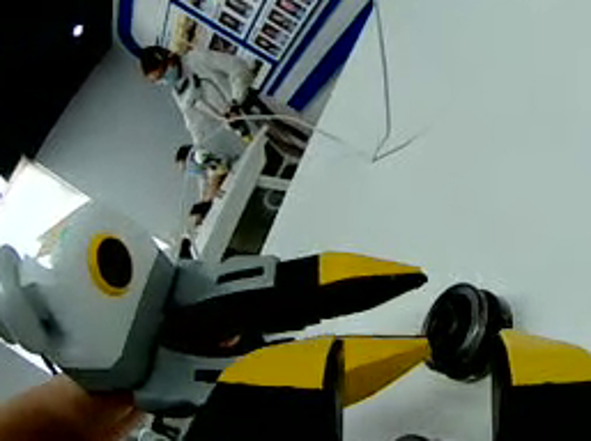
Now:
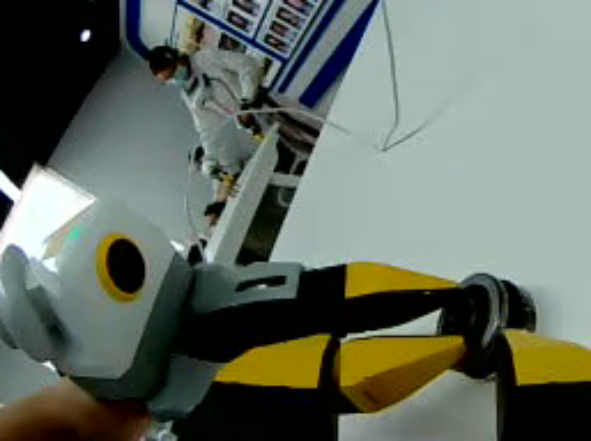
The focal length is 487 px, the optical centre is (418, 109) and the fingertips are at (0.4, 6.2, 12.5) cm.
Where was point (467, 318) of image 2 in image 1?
[449, 324]
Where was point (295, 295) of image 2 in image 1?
[272, 284]
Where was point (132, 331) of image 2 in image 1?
[121, 325]
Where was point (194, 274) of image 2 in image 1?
[177, 269]
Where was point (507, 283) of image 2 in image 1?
[486, 293]
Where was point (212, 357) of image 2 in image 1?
[199, 350]
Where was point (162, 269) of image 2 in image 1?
[147, 265]
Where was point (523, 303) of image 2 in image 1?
[501, 312]
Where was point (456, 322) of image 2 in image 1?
[438, 328]
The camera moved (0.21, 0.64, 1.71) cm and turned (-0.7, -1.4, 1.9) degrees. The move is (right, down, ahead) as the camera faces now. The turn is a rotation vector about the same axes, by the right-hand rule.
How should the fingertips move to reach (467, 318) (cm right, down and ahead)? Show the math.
In image 1: (449, 324)
Lens distortion: too large to triangulate
Depth ≈ 17.8 cm
Right of the camera ≈ 1.9 cm
Down from the camera ≈ 8.2 cm
Offset = (right, down, depth) − fingertips = (1.9, 8.2, 17.8) − (0.4, 6.2, 12.5) = (1.5, 2.0, 5.3) cm
Between the fingers? no
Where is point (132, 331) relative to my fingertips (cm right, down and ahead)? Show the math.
In image 1: (121, 325)
Lens distortion: too large to triangulate
Depth ≈ 15.3 cm
Right of the camera ≈ -11.3 cm
Down from the camera ≈ 8.8 cm
Offset = (right, down, depth) − fingertips = (-11.3, 8.8, 15.3) − (0.4, 6.2, 12.5) = (-11.7, 2.6, 2.8) cm
Between the fingers? no
